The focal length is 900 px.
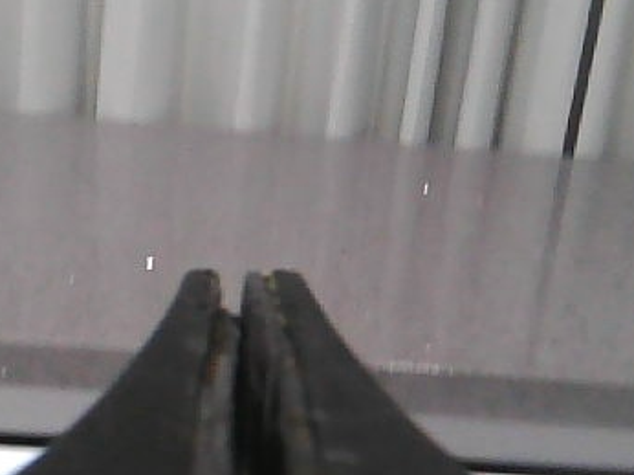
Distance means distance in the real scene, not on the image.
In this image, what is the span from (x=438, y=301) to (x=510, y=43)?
59.8 cm

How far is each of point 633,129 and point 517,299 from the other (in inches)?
24.03

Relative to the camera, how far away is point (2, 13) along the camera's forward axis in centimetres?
119.5

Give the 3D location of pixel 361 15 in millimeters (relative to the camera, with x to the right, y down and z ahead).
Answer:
(63, -305, 1220)

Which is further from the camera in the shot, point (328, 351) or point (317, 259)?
point (317, 259)

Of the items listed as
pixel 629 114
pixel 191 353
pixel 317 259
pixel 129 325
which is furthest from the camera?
pixel 629 114

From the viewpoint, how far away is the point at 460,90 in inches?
51.25

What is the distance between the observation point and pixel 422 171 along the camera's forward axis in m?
1.169

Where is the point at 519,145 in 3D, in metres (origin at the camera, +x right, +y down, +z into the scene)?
(0.295, -0.135, 1.333)

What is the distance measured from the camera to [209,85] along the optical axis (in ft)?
4.156

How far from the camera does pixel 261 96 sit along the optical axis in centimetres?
126.0

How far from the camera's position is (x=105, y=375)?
686 mm

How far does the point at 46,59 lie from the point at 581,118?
0.769 meters

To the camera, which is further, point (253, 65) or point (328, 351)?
point (253, 65)

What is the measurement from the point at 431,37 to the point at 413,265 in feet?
1.571

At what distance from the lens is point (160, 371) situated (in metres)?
0.095

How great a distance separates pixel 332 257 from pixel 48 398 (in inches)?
12.00

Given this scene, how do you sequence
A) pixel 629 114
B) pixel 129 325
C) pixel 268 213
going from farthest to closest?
1. pixel 629 114
2. pixel 268 213
3. pixel 129 325

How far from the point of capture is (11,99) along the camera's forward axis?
124.2 cm

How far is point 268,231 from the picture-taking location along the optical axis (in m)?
0.918

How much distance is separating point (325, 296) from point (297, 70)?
21.98 inches

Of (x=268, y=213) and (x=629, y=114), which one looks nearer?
(x=268, y=213)

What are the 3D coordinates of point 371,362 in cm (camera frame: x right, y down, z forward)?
(4.0, 9.3, 70.3)
